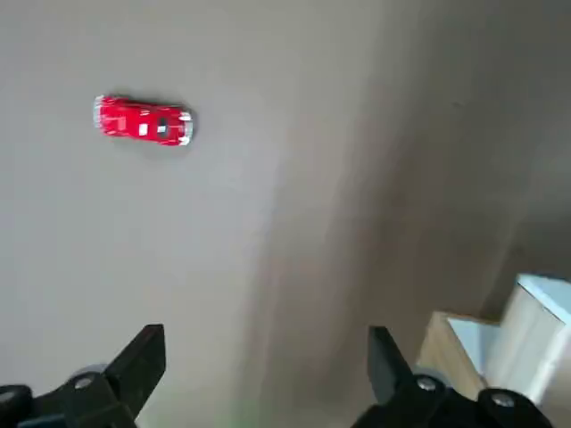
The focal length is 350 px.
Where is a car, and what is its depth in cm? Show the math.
Location: (143, 120)
Endpoints: (93, 112), (193, 128)
Span in pixels = sqrt((193 - 93)^2 + (128 - 112)^2) = 101 px
Physical span ≈ 11.5 cm
Depth = focal length * physical span / span in pixels = 350 * 11.5 / 101 = 39.9 cm
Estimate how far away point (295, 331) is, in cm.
49.9
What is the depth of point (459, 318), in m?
0.463
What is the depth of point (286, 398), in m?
0.542
